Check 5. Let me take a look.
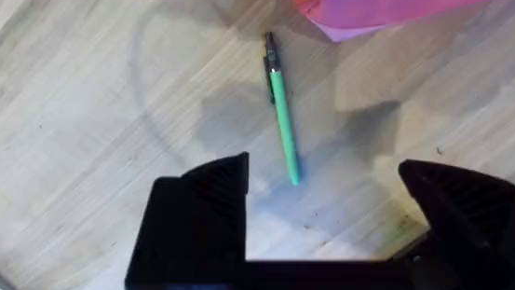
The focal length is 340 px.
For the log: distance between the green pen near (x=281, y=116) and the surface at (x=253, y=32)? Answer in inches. 3.1 inches.
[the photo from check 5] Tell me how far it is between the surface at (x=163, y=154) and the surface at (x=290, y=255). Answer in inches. 6.8 inches.
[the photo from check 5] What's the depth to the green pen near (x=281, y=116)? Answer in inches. 12.4 inches.
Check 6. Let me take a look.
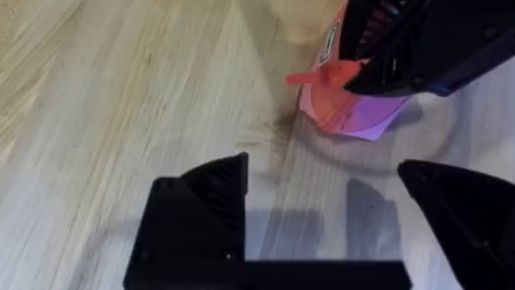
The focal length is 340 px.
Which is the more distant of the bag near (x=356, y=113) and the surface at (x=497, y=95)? The surface at (x=497, y=95).
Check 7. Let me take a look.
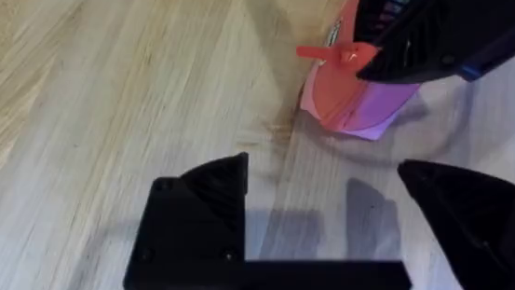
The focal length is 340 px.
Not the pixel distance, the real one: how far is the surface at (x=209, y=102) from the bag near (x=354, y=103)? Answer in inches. 5.0 inches.
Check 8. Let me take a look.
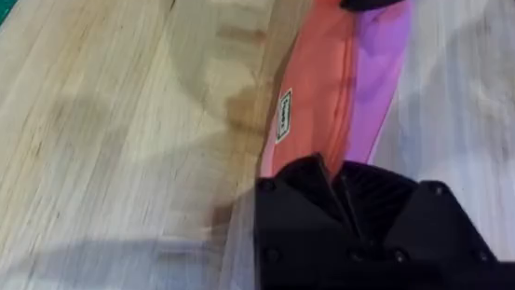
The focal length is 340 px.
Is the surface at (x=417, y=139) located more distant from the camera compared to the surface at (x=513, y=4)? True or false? False.
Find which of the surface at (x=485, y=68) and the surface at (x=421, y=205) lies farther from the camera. The surface at (x=485, y=68).
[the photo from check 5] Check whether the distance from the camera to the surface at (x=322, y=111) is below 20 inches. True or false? True.
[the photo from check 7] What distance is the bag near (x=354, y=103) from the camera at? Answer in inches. 10.0 inches.
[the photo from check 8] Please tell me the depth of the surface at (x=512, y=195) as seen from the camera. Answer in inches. 12.5 inches.
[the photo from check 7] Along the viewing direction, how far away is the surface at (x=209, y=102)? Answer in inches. 12.0 inches.
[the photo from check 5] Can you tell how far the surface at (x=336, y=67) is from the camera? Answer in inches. 12.2 inches.
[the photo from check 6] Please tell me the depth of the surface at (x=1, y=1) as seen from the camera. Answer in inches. 12.6 inches.
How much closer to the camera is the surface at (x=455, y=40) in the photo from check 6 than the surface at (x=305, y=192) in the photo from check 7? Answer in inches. 5.1 inches.
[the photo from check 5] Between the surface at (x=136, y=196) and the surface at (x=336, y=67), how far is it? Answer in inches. 9.2 inches.
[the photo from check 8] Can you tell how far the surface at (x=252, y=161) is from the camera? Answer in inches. 10.7 inches.
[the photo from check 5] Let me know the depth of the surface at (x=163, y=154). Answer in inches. 13.1 inches.
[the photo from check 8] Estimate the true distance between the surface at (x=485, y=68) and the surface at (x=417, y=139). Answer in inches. 5.3 inches.
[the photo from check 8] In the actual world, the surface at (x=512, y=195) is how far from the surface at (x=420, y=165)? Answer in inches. 3.7 inches.
